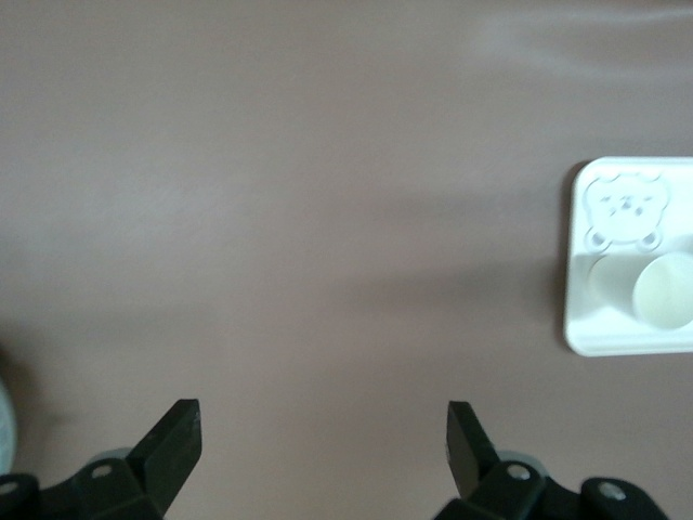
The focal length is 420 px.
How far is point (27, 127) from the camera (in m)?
0.408
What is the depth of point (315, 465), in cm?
47.9
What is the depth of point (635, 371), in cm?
49.9
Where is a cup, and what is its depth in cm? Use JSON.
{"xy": [648, 287], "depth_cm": 40.4}
